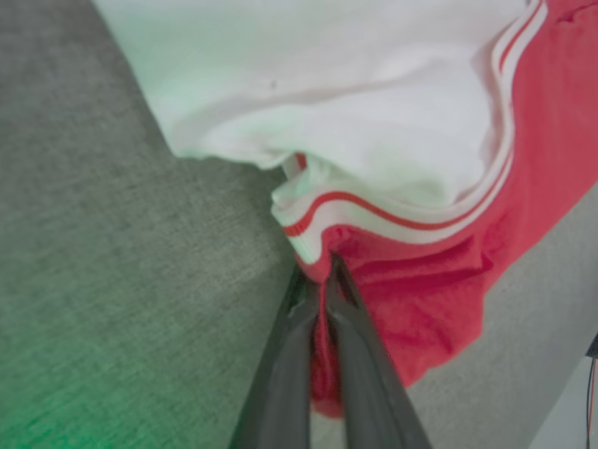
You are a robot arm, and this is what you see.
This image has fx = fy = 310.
Compute the depth of the surface at <262, 230> in camera coordinates. Give it in centimeters. Answer in JSON.

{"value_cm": 10.1}

Need the closer of the surface at <532, 352> and the surface at <149, 395> to the camera. Answer in JSON.

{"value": "surface at <149, 395>"}

Checking: how far is the surface at <243, 343> from my camera right now (centimeters)? Answer in JSON.

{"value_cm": 10.0}

If you measured from the camera, would the surface at <166, 156> or the surface at <564, 336> be closer? Answer in JSON.

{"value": "surface at <166, 156>"}

What is the depth value of the surface at <132, 86> (centimeters)? Answer in JSON.

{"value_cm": 8.8}

